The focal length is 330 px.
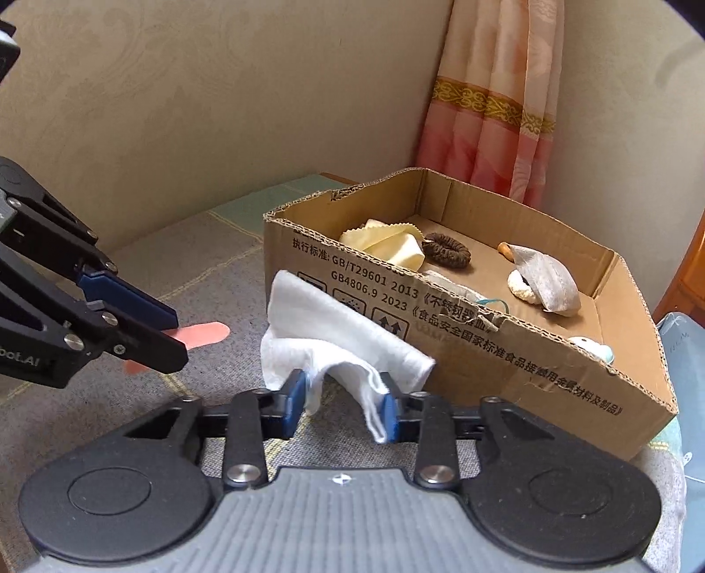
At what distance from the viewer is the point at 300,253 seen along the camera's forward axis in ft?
0.561

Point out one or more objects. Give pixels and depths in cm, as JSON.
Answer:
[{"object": "brown corrugated cardboard box", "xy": [507, 353], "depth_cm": 13.2}]

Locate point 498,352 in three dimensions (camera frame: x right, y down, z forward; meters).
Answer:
(0.070, 0.022, 0.134)

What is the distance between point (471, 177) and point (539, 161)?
22.4cm

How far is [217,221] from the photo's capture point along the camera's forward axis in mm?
330

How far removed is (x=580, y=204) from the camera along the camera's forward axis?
863 mm

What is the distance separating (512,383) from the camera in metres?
0.136

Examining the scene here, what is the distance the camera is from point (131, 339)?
0.113 m

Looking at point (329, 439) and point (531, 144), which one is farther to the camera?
point (531, 144)

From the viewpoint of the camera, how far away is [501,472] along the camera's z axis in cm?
5.2

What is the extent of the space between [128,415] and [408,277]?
0.166 m

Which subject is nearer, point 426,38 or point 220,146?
point 220,146

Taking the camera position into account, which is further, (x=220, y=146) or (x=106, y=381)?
(x=220, y=146)

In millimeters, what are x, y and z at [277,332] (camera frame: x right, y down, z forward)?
(-33, 15, 167)

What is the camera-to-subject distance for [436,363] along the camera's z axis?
156mm

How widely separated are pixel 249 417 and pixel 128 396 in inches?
5.13

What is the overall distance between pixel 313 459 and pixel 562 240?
0.324m

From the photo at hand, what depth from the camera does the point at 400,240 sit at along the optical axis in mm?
246
